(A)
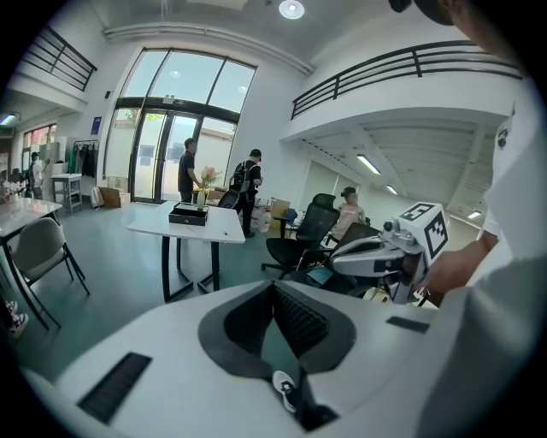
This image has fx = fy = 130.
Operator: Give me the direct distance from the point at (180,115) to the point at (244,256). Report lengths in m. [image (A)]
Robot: 3.74 m
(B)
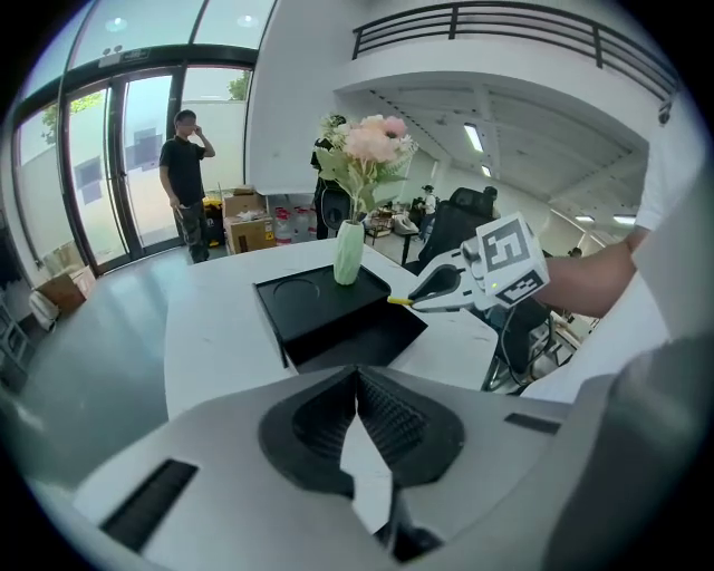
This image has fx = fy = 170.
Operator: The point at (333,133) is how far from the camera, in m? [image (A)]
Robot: 2.51 m
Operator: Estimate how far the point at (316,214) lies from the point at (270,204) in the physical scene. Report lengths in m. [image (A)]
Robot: 2.19 m
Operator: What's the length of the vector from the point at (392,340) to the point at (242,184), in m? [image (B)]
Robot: 2.89 m
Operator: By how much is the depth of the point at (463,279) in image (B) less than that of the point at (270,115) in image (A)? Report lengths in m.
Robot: 2.78 m
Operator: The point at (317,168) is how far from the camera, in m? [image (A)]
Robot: 4.17 m
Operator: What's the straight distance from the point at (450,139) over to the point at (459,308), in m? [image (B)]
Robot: 5.23 m
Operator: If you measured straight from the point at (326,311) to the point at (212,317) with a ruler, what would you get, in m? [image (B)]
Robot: 0.25 m
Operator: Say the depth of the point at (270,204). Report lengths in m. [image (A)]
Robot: 3.59 m
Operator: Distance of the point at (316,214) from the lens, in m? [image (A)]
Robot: 1.52 m
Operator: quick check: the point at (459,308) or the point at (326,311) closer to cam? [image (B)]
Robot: the point at (459,308)
